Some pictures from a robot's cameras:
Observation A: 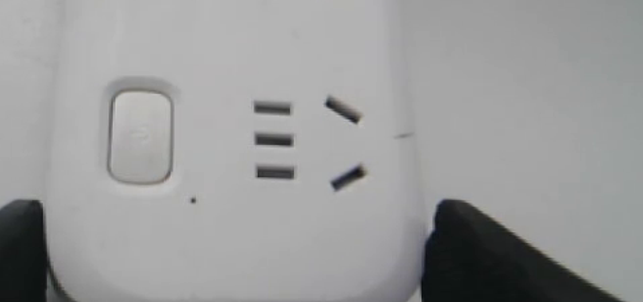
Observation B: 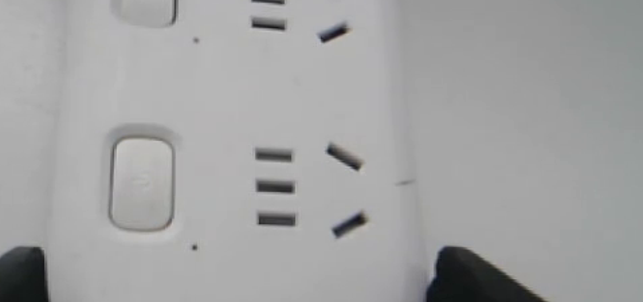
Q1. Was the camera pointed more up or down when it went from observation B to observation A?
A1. down

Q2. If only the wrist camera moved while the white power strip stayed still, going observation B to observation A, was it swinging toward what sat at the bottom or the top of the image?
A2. the bottom

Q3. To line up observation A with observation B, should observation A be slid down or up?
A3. down

